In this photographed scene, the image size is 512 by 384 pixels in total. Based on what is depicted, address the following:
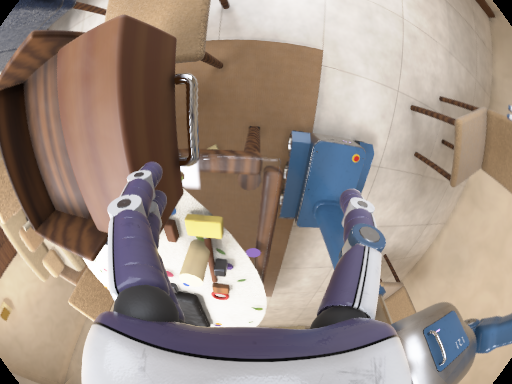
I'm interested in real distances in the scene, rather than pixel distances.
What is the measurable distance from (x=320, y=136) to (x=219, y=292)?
2.974 feet

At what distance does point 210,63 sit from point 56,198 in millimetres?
767

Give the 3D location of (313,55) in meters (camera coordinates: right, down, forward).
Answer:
(0.327, -0.776, 0.807)

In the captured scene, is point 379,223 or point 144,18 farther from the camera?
point 379,223

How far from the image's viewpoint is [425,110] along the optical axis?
0.762 meters

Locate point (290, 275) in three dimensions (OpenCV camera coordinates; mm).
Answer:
(384, 930, 1877)

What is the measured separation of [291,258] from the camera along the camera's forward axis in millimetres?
1708

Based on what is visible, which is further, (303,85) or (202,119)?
(202,119)

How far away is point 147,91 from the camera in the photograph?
145 millimetres

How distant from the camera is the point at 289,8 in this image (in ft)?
2.157

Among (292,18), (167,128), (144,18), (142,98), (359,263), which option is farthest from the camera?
(292,18)

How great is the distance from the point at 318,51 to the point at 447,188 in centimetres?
199.1

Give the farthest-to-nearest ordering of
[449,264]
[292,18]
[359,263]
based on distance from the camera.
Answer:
1. [449,264]
2. [292,18]
3. [359,263]

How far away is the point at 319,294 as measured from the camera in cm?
217.6

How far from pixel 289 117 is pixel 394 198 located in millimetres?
1198

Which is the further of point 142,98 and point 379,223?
point 379,223

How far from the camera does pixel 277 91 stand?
93.6 centimetres

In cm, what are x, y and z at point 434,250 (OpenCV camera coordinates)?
(256.1, 83.9, 164.4)

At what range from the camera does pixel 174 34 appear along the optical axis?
0.410 metres

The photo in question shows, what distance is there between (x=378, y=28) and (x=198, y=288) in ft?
5.897

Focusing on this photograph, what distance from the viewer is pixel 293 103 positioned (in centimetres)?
97.0

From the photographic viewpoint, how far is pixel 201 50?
0.460m

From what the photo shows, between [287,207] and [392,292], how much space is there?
1621mm
